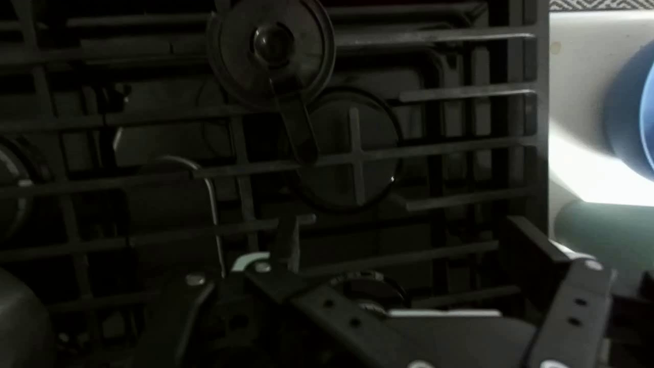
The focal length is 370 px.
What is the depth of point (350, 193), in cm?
38.6
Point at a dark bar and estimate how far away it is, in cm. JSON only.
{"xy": [509, 88], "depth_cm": 36.1}
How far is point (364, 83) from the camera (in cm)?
39.6
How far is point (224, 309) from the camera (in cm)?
11.0
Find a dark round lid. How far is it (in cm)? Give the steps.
Pixel: (271, 37)
Edges: (208, 54), (334, 54)
Size in pixels = 334 - 208 = 126 px
Physical size: about 10.3 cm
Depth = focal length * physical size / size in pixels = 370 * 10.3 / 126 = 30.2 cm
